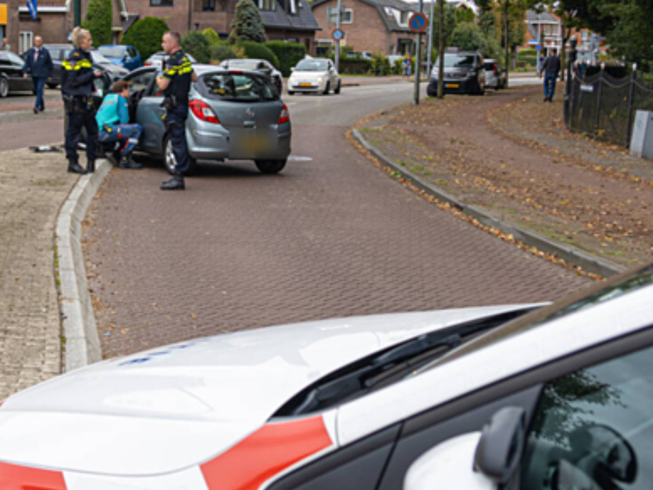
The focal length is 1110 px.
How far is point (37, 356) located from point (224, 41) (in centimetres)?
6365

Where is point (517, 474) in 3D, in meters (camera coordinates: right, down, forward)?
(0.27, 0.33, 1.65)

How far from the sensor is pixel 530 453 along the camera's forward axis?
1701 millimetres

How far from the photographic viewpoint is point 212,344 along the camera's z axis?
2.82m

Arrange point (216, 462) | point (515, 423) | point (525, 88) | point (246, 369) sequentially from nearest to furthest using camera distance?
1. point (515, 423)
2. point (216, 462)
3. point (246, 369)
4. point (525, 88)

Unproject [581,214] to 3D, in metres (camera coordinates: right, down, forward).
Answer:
(2.92, -0.36, 13.51)

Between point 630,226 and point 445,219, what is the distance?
1953 millimetres

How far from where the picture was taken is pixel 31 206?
11.8 meters

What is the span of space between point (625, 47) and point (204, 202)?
20291mm

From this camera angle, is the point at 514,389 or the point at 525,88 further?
the point at 525,88

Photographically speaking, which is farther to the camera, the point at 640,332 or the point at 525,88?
the point at 525,88

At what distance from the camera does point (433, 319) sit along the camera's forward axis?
2.88 m

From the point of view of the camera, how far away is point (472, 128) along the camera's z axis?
91.3ft

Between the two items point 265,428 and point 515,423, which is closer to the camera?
point 515,423

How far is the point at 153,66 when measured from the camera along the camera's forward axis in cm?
1728

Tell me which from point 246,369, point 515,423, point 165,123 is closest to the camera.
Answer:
point 515,423

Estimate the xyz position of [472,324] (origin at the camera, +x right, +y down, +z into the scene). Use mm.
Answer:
(339, 188, 2736)

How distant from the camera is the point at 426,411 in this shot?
1.78 metres

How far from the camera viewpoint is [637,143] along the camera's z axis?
21.5m

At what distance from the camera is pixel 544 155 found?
2162 cm

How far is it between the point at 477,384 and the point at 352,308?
6.08 metres

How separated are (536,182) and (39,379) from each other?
1220 cm

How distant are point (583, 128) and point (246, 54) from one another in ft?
113
